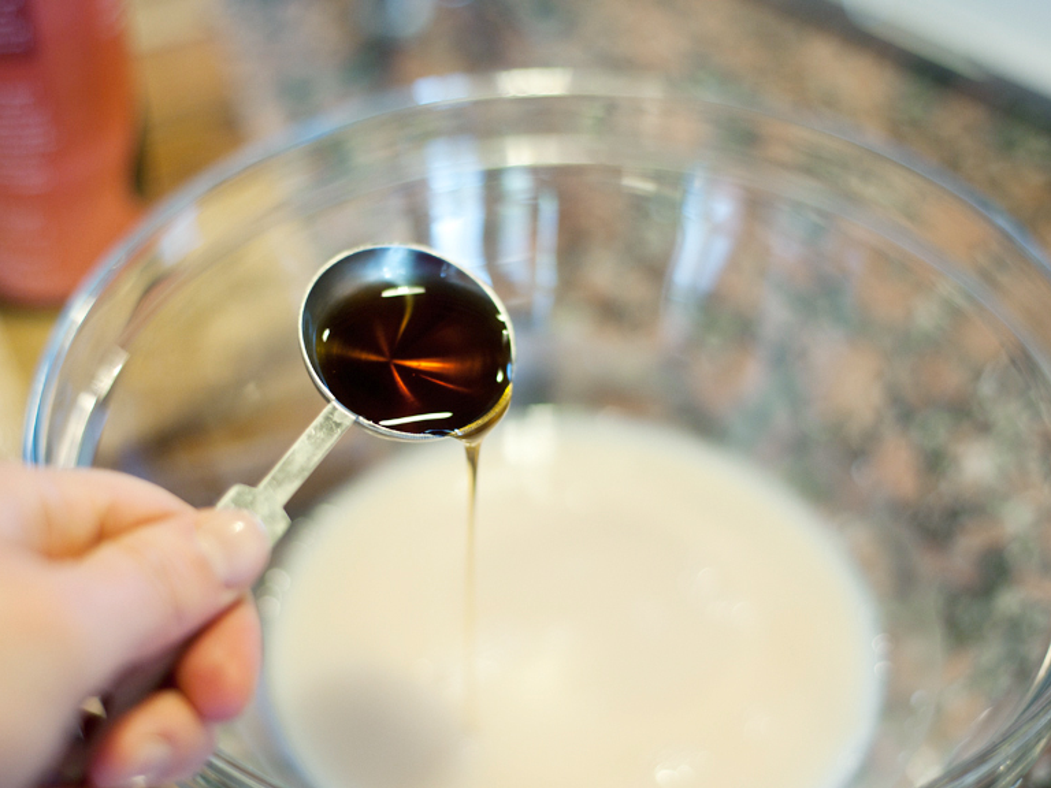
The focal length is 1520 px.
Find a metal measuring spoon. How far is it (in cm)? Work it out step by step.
Pixel: (372, 381)
Opposite edges: (52, 783), (467, 274)
Span in pixels = sqrt((467 - 52)^2 + (783 - 274)^2) = 657 px
True span: about 12.8 cm
Distance = focal length * true span / span in pixels = 1520 * 12.8 / 657 = 29.6 cm
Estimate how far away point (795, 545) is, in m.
0.38
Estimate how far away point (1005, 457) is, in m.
0.34
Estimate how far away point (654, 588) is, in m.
0.37
